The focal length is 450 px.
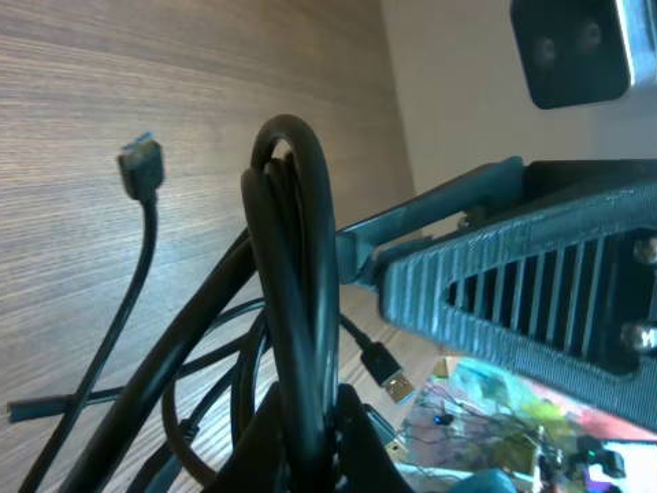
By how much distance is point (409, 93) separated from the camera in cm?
89.6

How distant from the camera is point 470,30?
0.825 m

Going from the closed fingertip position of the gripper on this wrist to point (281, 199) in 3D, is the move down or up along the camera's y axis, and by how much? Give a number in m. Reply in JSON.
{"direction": "up", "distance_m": 0.043}

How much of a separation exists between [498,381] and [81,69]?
264.8 centimetres

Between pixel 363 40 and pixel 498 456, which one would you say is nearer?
pixel 363 40

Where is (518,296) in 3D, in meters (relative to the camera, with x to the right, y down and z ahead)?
(0.045, 0.012, 0.107)

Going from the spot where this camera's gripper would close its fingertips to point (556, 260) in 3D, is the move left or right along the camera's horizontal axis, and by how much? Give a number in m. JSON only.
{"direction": "right", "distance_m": 0.058}

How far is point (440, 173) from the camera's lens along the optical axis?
0.900 m

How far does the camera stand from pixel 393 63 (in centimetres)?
89.8

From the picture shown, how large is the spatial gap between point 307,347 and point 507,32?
892 millimetres

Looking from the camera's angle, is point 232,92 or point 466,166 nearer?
point 232,92

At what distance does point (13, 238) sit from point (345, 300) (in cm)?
42.9

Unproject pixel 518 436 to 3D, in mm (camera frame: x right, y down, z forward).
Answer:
(1042, 1043, 2456)

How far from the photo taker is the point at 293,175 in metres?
0.089

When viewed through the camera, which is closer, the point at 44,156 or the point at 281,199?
the point at 281,199

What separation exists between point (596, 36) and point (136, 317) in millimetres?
323

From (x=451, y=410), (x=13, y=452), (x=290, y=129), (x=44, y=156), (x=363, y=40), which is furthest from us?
(x=451, y=410)

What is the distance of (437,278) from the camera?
0.104 meters

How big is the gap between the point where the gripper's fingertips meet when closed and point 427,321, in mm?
34

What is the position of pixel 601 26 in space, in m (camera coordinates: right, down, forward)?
(0.079, -0.063, 0.129)

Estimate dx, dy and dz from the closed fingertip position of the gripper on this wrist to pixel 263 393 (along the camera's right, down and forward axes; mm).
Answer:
(-62, 116, 354)

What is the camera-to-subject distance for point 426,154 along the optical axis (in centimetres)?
90.6

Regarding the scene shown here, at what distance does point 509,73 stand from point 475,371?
2.122 metres

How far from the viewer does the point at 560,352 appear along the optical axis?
11.0 centimetres

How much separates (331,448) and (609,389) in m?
0.078

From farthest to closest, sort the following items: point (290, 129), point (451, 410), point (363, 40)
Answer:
1. point (451, 410)
2. point (363, 40)
3. point (290, 129)

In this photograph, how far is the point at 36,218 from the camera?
27.7 centimetres
